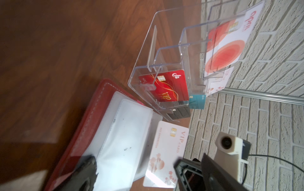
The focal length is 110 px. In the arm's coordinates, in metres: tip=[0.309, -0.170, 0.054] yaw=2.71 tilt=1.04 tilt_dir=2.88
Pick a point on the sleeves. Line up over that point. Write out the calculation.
Sleeves: at (128, 132)
Where the gripper would land: (122, 147)
Offset right in the picture ≈ 0.010 m
Offset up in the picture ≈ 0.012 m
Picture right, in the arm's axes = (cos(yaw), sin(yaw)) = (cos(2.71), sin(2.71)) = (-0.908, 0.418)
Picture up, in the arm's axes = (-sin(yaw), cos(yaw)) = (-0.418, -0.908)
Move = offset right × picture right + offset up × picture up = 0.010 × (-0.908, 0.418) + 0.012 × (-0.418, -0.908) = (-0.014, -0.007) m
New position = tip + move = (0.309, -0.170) + (-0.014, -0.007) = (0.295, -0.177) m
Distance to move = √((-0.014)² + (-0.007)²) = 0.016 m
Lined up before moving (within 0.02 m)? 0.016 < 0.02, so yes
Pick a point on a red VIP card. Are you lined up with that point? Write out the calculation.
Red VIP card: at (164, 87)
Where the gripper would land: (122, 147)
Offset right in the picture ≈ 0.074 m
Offset up in the picture ≈ 0.046 m
Picture right, in the arm's axes = (cos(yaw), sin(yaw)) = (cos(2.71), sin(2.71)) = (-0.908, 0.418)
Picture up, in the arm's axes = (-sin(yaw), cos(yaw)) = (-0.418, -0.908)
Move = offset right × picture right + offset up × picture up = 0.074 × (-0.908, 0.418) + 0.046 × (-0.418, -0.908) = (-0.086, -0.011) m
New position = tip + move = (0.309, -0.170) + (-0.086, -0.011) = (0.223, -0.181) m
Distance to move = √((-0.086)² + (-0.011)²) = 0.087 m
Lined up (within 0.02 m)? 0.087 ≥ 0.02, so no
